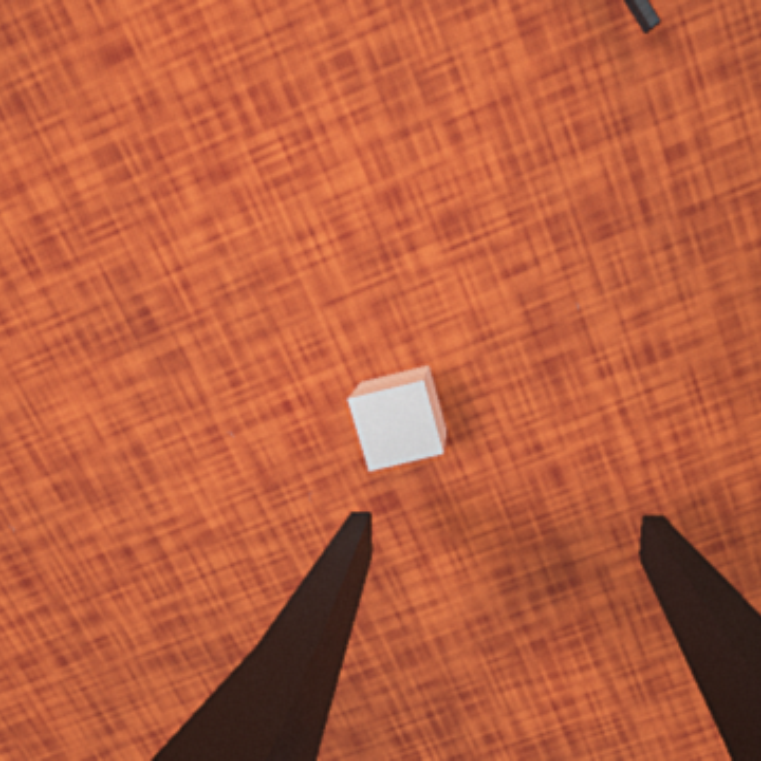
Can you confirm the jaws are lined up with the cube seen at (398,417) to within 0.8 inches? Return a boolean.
false

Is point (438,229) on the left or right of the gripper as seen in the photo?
left

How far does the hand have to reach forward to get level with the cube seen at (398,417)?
approx. 0.3 inches

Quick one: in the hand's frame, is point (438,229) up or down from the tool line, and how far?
up: 3.0 inches

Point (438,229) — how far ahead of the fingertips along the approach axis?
approx. 1.2 inches

